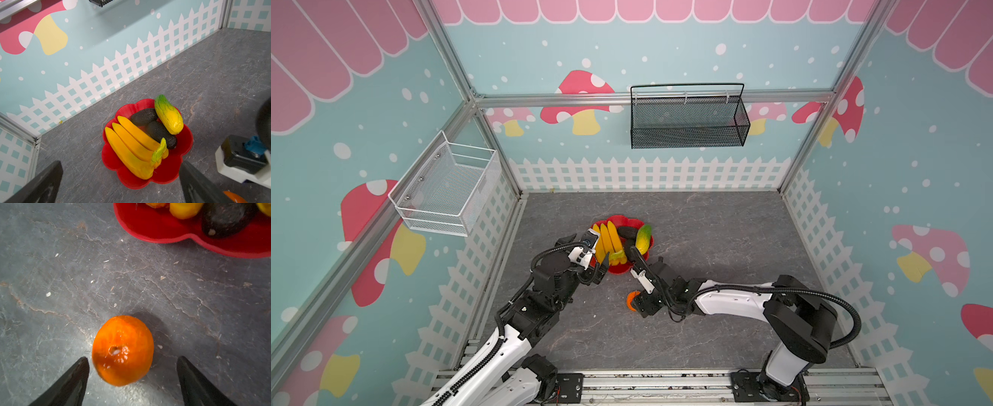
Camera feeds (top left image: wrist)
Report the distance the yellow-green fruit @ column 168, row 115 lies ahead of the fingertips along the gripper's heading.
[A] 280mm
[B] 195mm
[B]
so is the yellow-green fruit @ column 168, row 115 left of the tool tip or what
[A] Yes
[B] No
[B]
